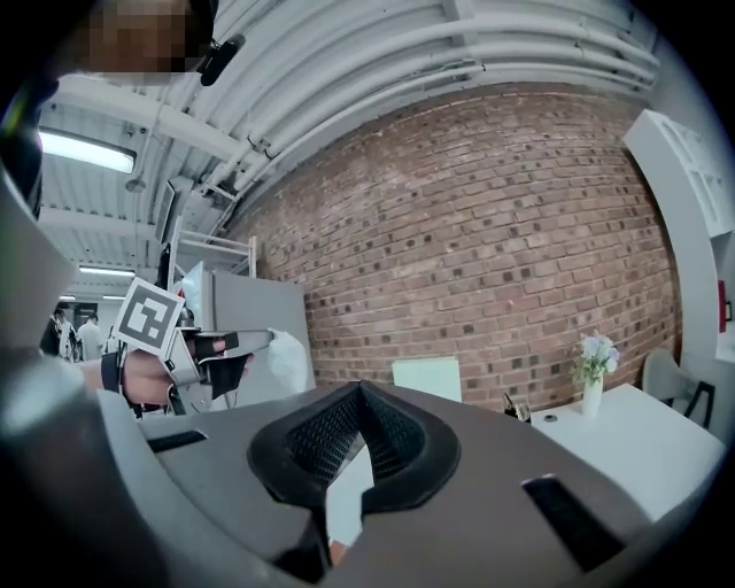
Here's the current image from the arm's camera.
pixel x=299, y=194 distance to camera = 1.135 metres
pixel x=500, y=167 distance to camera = 0.583 metres
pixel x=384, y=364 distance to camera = 0.799 metres
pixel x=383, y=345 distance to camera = 0.807 metres
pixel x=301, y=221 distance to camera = 1.097 metres
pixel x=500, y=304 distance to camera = 0.593 metres
